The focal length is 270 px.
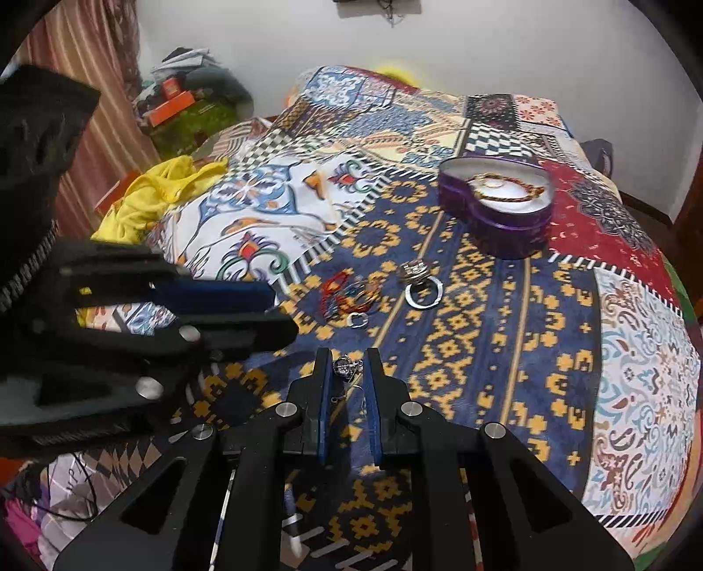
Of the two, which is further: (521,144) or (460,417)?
(521,144)

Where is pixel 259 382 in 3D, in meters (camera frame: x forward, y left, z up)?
(0.119, 0.039, -0.043)

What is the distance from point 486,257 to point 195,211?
0.229 metres

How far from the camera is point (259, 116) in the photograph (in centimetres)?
147.0

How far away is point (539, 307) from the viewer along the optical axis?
122 millimetres

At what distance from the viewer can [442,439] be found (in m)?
0.064

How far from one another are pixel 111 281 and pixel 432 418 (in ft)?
0.452

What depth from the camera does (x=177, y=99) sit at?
1.010 meters

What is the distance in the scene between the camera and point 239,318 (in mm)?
97

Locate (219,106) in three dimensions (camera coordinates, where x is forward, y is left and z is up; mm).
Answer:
(1281, 768, 1150)

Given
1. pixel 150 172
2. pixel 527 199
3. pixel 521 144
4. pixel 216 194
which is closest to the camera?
pixel 527 199

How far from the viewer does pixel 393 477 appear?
0.085 meters

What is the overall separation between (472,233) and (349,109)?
19.29 inches

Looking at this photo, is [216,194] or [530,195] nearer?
[530,195]

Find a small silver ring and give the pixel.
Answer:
[358,319]

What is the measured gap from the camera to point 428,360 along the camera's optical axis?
0.398 feet

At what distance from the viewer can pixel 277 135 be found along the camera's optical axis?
0.477 m

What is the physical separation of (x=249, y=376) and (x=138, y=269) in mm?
74

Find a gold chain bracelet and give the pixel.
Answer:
[509, 189]
